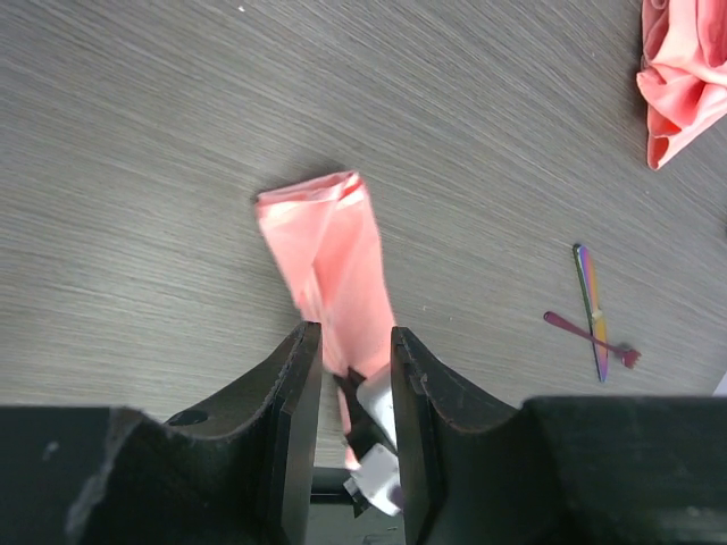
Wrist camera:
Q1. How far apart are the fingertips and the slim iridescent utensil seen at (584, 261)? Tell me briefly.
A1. Around 397mm to the slim iridescent utensil seen at (584, 261).

